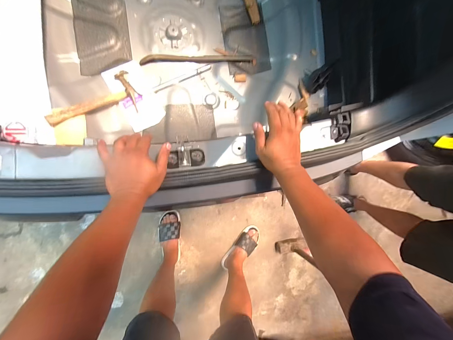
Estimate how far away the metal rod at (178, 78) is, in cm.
66.9
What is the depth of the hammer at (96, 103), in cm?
57.3
